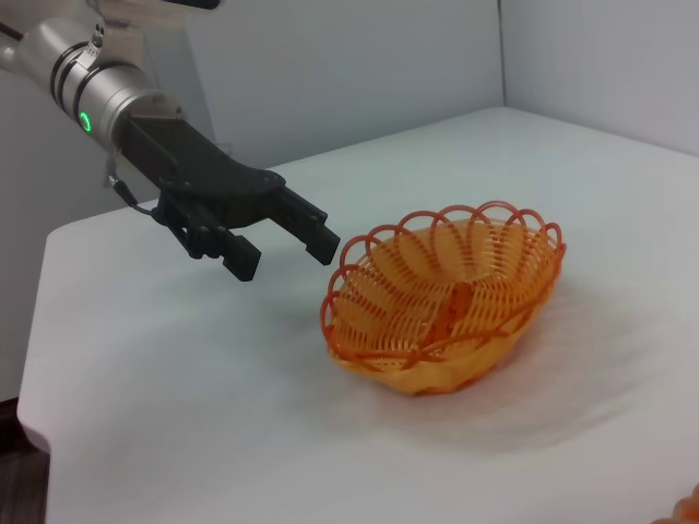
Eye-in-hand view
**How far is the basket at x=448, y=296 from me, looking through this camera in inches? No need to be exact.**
18 in

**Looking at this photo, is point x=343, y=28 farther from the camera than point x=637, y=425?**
Yes

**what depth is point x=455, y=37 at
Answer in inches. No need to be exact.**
35 in

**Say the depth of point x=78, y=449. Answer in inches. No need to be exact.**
16 in

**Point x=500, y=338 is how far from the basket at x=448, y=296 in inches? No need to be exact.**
4 in

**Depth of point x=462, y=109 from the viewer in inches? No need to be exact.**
37 in

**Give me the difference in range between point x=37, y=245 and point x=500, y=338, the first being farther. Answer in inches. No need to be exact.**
32 in

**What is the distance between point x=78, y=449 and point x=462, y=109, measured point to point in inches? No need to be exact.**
28 in

